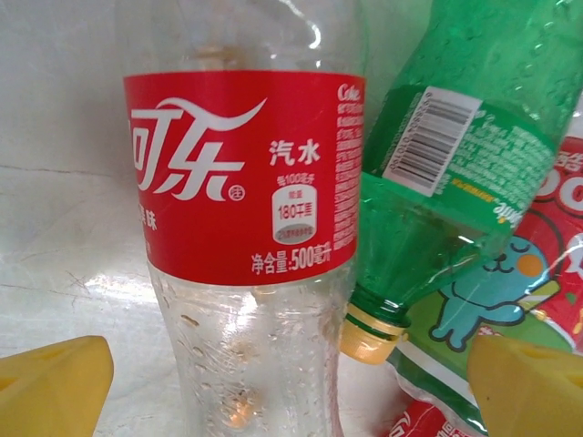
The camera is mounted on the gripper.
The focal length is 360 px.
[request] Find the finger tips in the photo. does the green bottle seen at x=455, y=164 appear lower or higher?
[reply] Higher
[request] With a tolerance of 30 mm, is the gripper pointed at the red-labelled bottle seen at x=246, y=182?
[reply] No
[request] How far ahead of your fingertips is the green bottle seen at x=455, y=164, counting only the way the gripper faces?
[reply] 3.3 cm
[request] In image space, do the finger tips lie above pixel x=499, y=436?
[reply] Yes
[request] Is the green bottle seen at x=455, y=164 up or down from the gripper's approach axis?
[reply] Up
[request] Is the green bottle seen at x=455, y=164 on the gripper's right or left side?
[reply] Right
